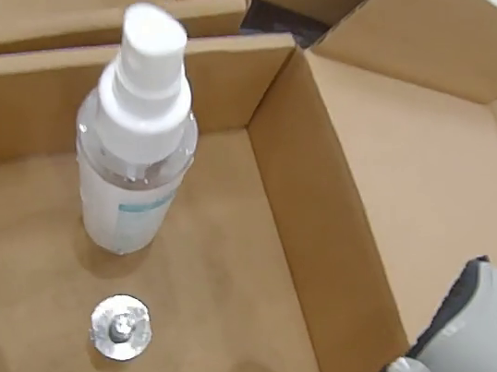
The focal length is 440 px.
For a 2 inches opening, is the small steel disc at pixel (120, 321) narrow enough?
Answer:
Yes
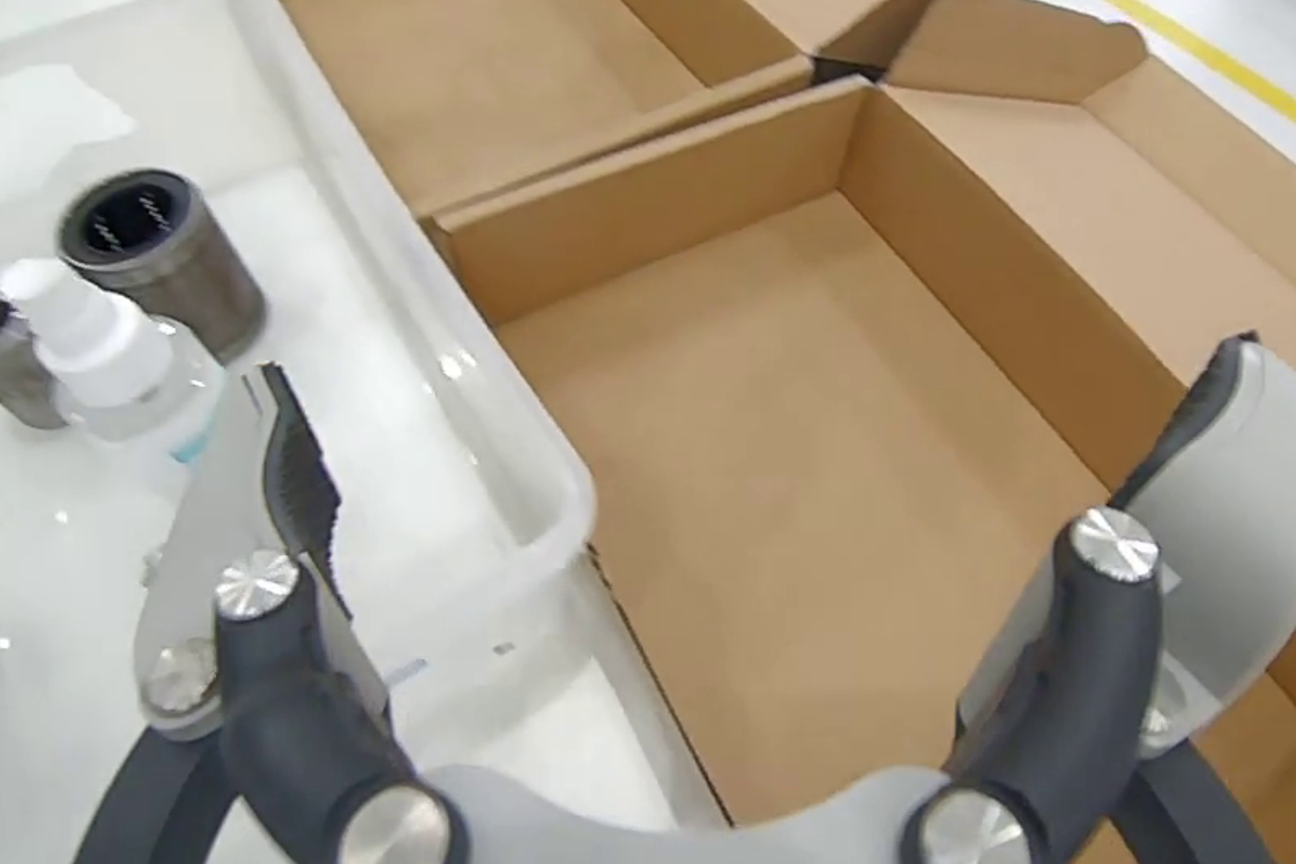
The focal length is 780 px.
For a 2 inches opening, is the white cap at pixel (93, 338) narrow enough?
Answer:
Yes
